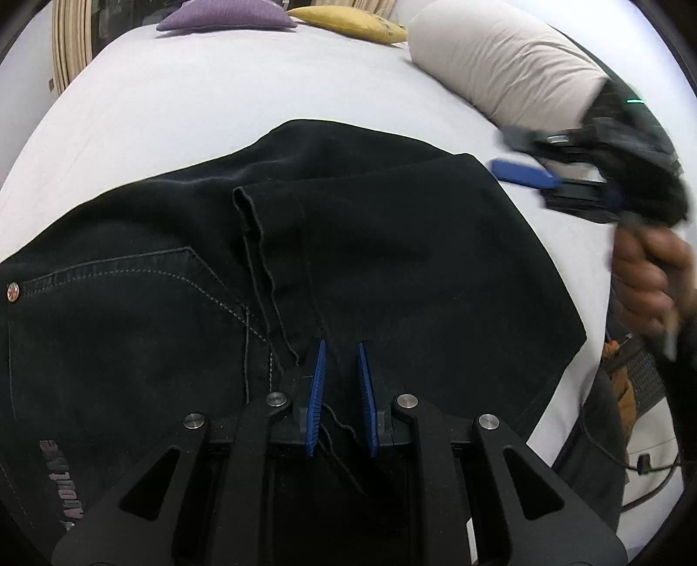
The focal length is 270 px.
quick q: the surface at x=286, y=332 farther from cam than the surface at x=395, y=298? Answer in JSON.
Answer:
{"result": false}
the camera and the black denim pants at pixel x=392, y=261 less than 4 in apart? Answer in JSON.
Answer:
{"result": false}
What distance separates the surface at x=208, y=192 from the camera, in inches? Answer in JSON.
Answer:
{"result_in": 6.7}
